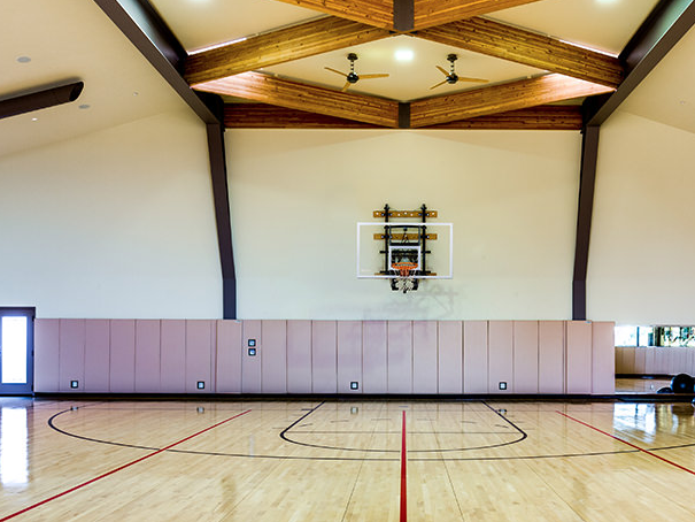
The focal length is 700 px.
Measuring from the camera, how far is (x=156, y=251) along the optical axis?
16.6m

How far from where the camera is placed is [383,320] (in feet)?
53.6

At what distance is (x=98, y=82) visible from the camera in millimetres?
13519

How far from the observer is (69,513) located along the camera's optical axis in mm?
5682

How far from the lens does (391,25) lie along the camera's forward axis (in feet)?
34.3

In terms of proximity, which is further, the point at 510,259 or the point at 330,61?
the point at 510,259

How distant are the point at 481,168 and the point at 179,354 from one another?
8212mm

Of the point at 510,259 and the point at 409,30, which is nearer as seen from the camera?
the point at 409,30

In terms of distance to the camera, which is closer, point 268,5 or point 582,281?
point 268,5

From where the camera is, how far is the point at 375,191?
640 inches

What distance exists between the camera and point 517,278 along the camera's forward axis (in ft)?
52.6

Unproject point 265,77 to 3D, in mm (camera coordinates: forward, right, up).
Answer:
(14183, -1547, 3532)

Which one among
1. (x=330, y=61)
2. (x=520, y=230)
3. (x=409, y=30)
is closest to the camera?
(x=409, y=30)

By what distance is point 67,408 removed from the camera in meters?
14.6

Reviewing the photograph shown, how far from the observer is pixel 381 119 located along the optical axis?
50.6ft

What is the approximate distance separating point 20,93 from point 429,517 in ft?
37.2

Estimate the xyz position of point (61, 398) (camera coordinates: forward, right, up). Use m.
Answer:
(16.67, -6.67, -3.27)

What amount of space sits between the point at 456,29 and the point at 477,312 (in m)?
6.95

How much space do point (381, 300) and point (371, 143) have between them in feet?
11.8

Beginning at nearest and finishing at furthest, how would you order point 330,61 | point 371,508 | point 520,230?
point 371,508 < point 330,61 < point 520,230

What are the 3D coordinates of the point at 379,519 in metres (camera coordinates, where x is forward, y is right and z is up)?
(5.36, 0.26, -2.05)

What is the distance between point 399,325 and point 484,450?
7.55 metres

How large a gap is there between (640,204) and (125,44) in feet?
36.4
